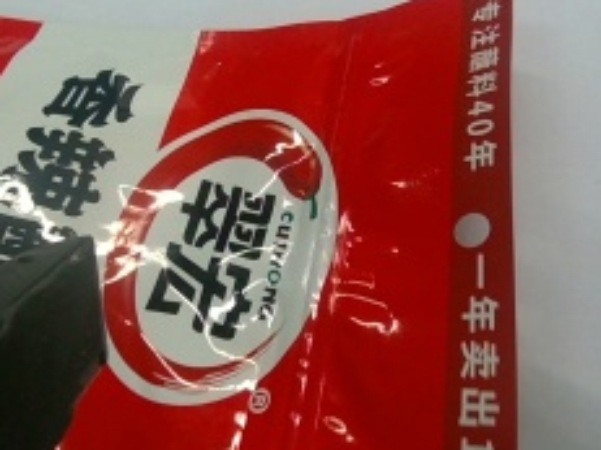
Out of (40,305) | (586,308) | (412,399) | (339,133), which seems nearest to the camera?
(40,305)

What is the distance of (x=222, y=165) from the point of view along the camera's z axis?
165 millimetres

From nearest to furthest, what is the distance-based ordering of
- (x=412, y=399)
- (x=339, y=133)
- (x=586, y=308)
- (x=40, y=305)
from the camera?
1. (x=40, y=305)
2. (x=412, y=399)
3. (x=586, y=308)
4. (x=339, y=133)

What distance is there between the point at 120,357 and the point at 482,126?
10.3 cm

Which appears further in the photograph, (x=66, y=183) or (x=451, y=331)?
(x=66, y=183)

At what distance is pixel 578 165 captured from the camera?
153 mm

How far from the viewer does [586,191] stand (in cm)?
14.9

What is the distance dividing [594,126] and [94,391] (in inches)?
5.93

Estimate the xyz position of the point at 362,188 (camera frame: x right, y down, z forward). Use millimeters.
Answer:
(16, -9, 144)

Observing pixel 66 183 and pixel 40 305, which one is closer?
pixel 40 305

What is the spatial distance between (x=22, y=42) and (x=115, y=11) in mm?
36

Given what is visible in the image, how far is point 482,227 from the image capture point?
0.122m

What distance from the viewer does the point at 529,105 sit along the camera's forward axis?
165mm

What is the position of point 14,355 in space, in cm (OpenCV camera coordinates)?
(-3.4, 1.6, 6.8)

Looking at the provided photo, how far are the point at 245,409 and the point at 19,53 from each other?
0.478 feet

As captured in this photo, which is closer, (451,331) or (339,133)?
(451,331)

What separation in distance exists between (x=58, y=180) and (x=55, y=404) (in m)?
0.101

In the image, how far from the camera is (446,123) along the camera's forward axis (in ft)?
0.458

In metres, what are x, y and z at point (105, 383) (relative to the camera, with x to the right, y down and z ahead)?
(-0.046, 0.038, 0.136)

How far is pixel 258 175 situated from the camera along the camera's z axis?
16.0 centimetres

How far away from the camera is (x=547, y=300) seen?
0.137 m

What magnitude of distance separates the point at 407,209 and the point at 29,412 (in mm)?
90

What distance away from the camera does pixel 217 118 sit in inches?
6.83
